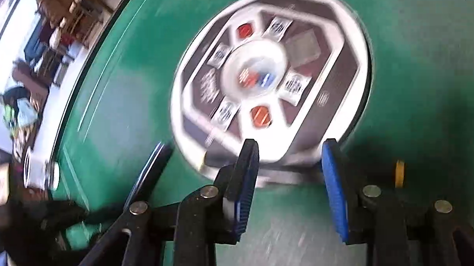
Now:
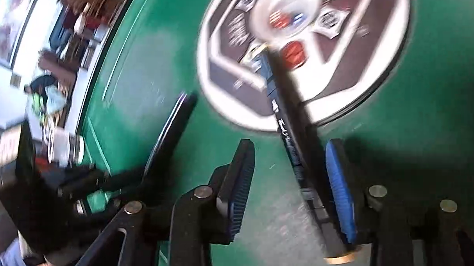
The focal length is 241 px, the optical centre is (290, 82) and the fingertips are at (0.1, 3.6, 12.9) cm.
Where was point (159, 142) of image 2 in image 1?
[136, 186]
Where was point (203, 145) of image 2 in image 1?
[178, 193]
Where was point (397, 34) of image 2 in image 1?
[355, 101]
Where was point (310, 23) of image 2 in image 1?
[276, 88]
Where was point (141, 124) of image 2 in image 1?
[118, 164]
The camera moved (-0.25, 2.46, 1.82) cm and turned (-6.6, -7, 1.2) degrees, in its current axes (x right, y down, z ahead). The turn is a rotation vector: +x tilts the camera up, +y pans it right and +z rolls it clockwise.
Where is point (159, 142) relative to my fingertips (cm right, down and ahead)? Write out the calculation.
Same point in image 1: (136, 186)
Lens distortion: too large to triangulate
Estimated depth ~ 20.0 cm
Right of the camera ~ -12.6 cm
Down from the camera ~ 5.8 cm
Offset = (right, down, depth) - fingertips = (-12.6, 5.8, 20.0) - (0.1, 3.6, 12.9) = (-12.7, 2.2, 7.1) cm
Between the fingers? no
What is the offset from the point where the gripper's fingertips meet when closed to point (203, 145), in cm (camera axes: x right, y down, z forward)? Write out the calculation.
Same point in image 1: (178, 193)
Lens distortion: too large to triangulate
Estimated depth ~ 18.4 cm
Right of the camera ~ -7.2 cm
Down from the camera ~ 5.2 cm
Offset = (right, down, depth) - fingertips = (-7.2, 5.2, 18.4) - (0.1, 3.6, 12.9) = (-7.3, 1.6, 5.5) cm
Between the fingers? no
